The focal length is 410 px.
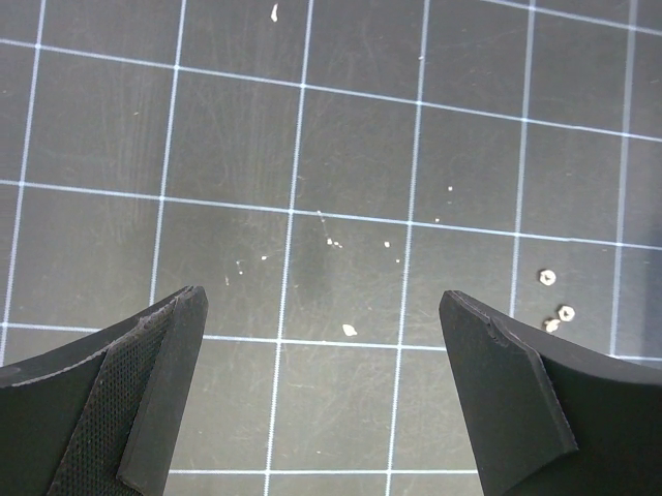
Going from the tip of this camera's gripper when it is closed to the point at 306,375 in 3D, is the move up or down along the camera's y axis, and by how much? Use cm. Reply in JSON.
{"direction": "down", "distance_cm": 8.6}

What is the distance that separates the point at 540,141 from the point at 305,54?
0.229m

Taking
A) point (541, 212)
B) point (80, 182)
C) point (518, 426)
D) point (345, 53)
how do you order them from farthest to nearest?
point (541, 212) → point (345, 53) → point (80, 182) → point (518, 426)

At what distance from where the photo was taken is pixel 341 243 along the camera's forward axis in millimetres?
344

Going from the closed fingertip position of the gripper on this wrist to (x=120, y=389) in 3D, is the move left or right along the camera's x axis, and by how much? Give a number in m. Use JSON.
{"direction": "left", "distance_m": 0.043}

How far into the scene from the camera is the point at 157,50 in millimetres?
325

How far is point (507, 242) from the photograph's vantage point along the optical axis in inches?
14.53

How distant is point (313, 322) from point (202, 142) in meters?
0.174

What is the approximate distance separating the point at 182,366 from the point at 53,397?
6.1 cm

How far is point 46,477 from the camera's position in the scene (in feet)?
0.222

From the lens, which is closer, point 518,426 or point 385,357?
point 518,426

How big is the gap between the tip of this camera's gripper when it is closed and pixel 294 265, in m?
0.190

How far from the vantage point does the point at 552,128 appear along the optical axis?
0.379 m

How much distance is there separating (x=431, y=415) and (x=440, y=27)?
347mm

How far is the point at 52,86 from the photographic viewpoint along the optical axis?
0.312 metres

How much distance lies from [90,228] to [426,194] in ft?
0.908

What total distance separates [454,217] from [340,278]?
0.116 meters

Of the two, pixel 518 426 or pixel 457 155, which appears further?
pixel 457 155

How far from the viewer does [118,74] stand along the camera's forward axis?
320 millimetres

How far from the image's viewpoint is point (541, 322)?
37.3cm

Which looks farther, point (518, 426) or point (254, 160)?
point (254, 160)

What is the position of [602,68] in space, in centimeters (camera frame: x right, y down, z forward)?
(26.2, -17.6, 38.9)

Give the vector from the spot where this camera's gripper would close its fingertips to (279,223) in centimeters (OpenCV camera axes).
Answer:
(-4.0, -4.0, 18.7)

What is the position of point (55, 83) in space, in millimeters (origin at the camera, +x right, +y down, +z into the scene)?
(-215, -130, 312)

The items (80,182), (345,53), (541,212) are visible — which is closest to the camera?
(80,182)

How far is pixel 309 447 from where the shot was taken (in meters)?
0.335

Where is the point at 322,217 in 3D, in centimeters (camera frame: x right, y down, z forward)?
(-0.8, -2.8, 34.2)
